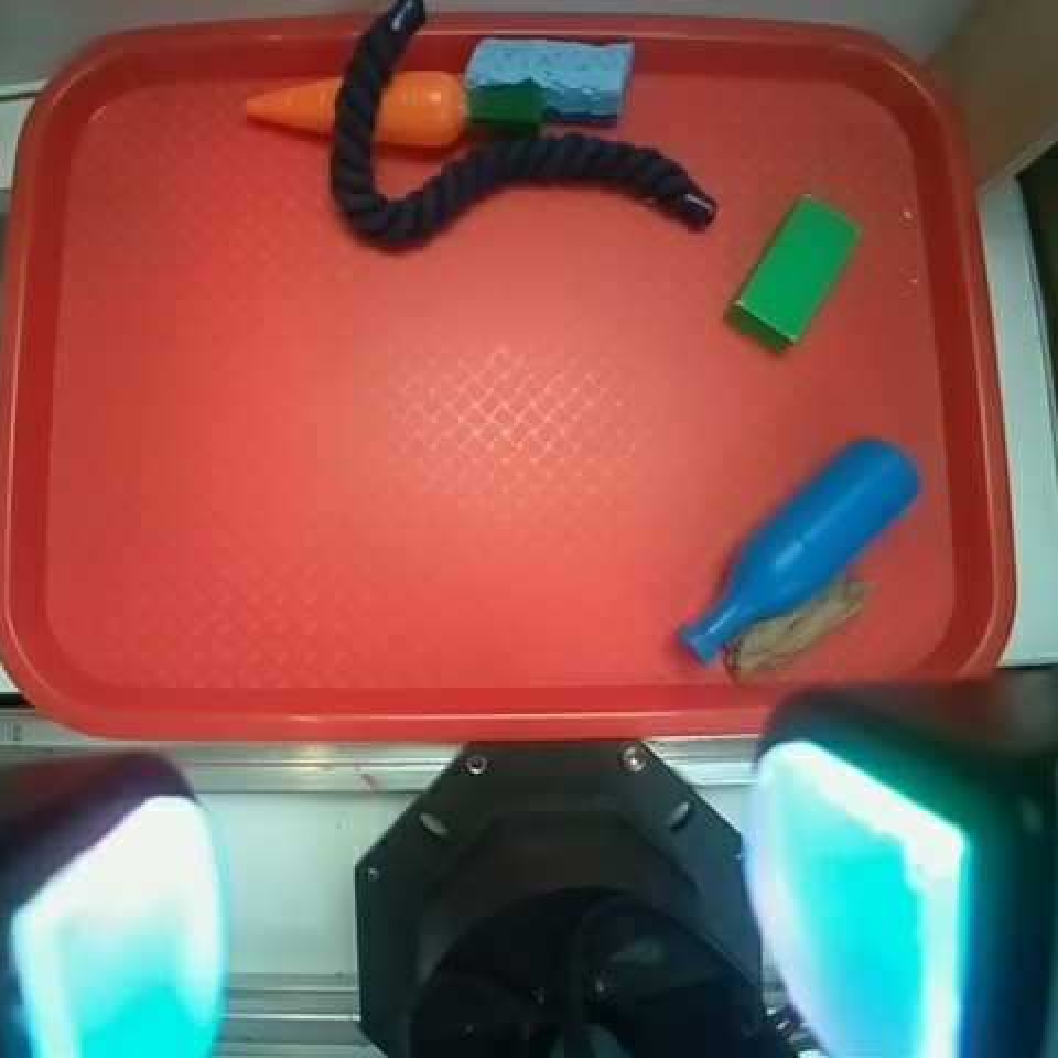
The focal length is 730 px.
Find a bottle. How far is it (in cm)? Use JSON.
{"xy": [860, 494], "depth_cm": 27.3}
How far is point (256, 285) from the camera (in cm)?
29.4
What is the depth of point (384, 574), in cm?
28.5
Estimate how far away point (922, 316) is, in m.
0.297
